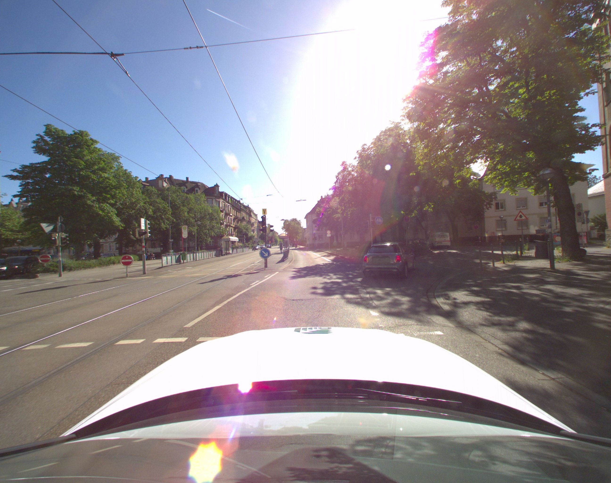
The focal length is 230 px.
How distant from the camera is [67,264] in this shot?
1866 centimetres

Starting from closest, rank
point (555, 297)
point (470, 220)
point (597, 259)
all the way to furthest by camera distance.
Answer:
point (555, 297) → point (597, 259) → point (470, 220)

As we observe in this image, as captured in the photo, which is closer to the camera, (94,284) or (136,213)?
(94,284)

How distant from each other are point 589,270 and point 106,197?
33500 millimetres

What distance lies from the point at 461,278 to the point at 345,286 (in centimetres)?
437

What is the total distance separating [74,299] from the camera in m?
7.39

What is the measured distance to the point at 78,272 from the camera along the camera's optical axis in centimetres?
1797

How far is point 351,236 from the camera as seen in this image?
65877 mm

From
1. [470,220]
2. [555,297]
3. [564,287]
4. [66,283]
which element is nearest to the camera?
[555,297]

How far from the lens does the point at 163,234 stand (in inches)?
1543

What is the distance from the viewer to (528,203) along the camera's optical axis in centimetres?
3428

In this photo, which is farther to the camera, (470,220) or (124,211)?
(470,220)

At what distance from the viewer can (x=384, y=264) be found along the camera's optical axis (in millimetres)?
8713

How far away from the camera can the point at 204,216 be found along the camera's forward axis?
144ft

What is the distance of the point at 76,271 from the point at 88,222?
5.22m

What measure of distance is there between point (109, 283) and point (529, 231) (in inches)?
1906

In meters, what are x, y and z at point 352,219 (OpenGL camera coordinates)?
(4.19, 2.00, -22.17)

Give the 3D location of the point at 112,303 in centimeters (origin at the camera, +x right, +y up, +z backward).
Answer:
(-558, -178, -647)

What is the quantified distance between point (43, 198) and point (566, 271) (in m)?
35.5

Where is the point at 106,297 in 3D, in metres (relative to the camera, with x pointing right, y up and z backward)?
(-6.63, -1.85, -7.46)

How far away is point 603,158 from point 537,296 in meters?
21.3

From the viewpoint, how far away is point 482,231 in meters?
36.8

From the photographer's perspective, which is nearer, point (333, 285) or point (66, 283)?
point (333, 285)
